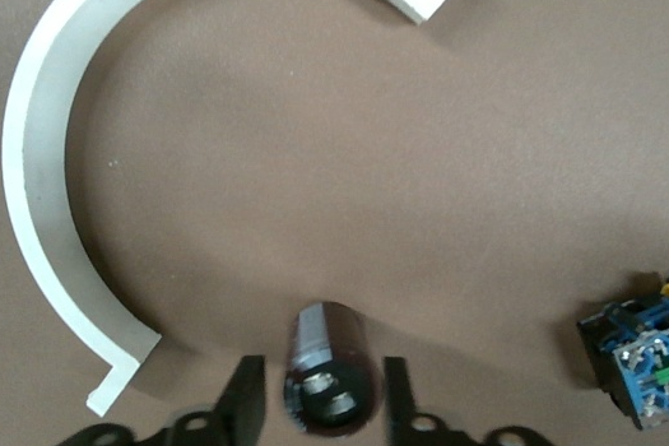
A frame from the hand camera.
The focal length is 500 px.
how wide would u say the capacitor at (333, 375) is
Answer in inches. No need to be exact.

Roughly 1 in.

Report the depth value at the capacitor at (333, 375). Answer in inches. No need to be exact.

Roughly 5 in.

